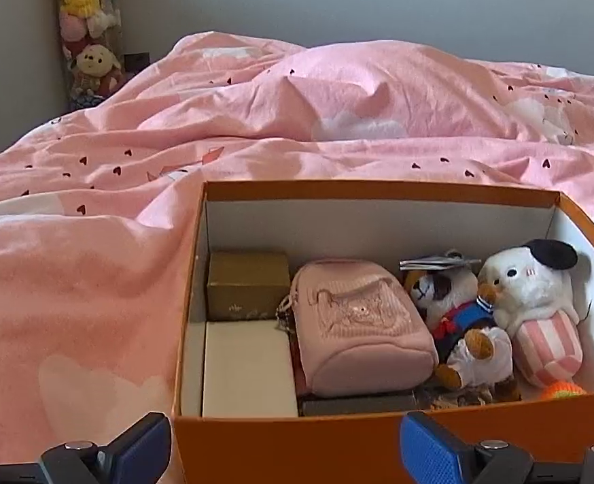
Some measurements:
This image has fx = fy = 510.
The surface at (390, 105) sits 0.72 m from the camera.
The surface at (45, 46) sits 1.82 m from the camera.
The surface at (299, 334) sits 0.33 m from the camera.
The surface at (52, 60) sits 1.88 m from the camera.
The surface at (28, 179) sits 0.51 m from the camera.
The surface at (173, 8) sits 2.01 m from the camera.
